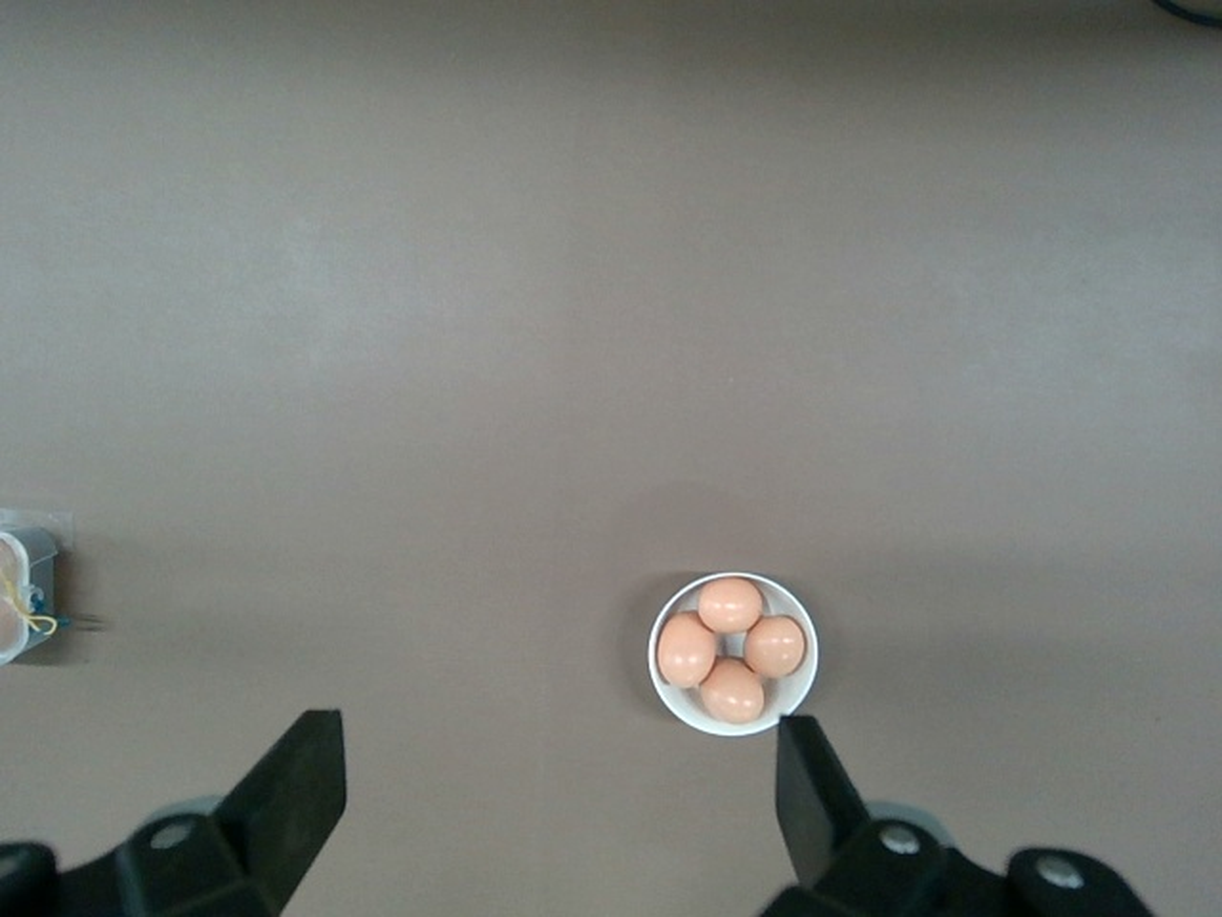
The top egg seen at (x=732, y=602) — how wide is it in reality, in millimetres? Approx. 46 mm
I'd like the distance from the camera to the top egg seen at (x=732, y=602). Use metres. Approx. 0.512 m
